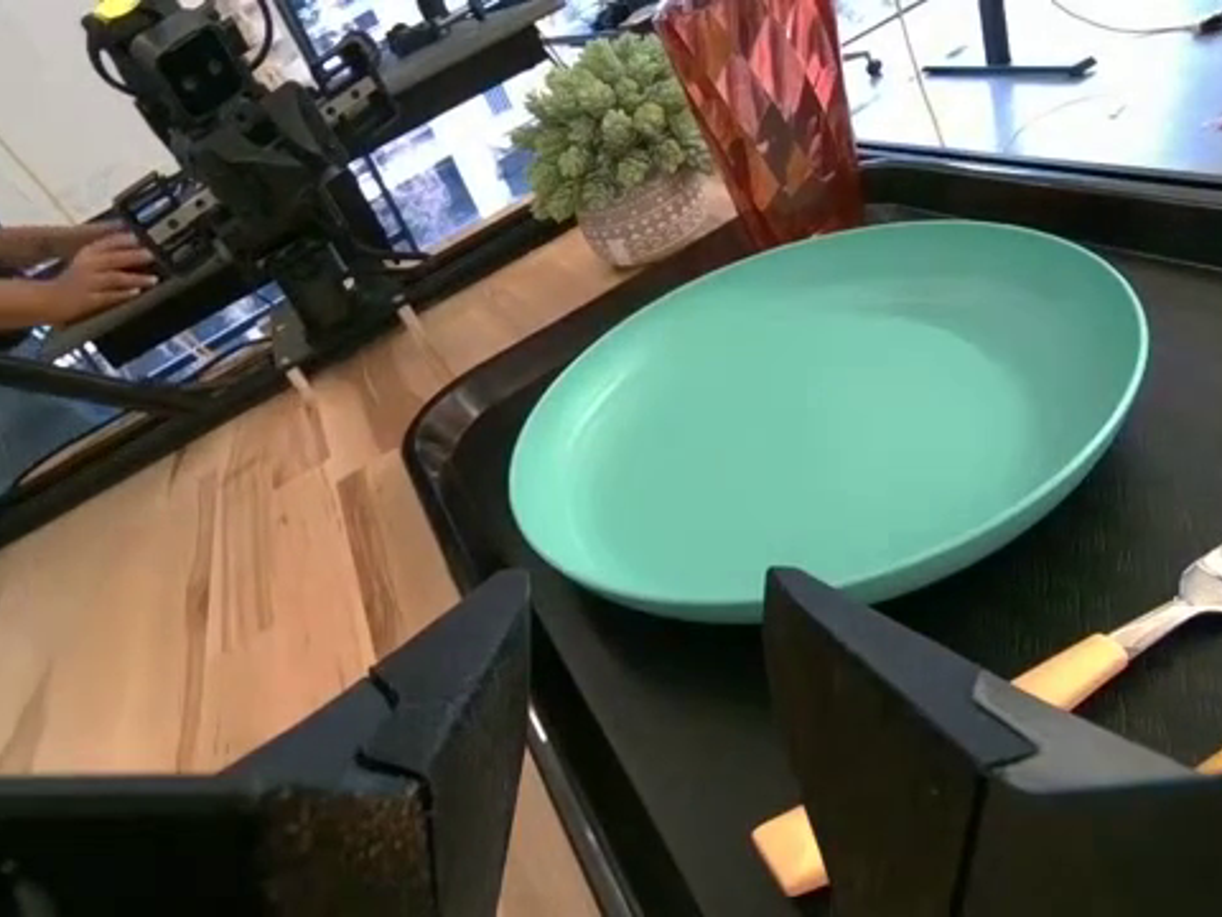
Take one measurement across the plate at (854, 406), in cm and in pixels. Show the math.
True size ≈ 24.1 cm
Edge pixels: (511, 503), (1146, 344)
Size in pixels = √((1146 − 511)² + (503 − 344)²) = 655 px
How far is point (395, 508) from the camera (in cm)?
47.3
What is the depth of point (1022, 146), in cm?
248.4
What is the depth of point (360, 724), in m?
0.065
